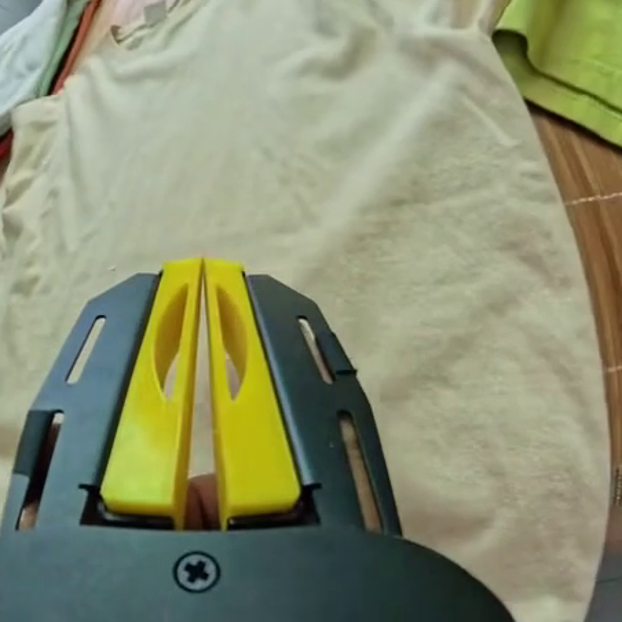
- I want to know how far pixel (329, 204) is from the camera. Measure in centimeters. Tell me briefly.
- 19.8 centimetres or so.
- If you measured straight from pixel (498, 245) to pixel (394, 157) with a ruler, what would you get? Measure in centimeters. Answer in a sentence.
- It's about 6.9 centimetres.
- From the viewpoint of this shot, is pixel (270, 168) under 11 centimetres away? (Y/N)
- N
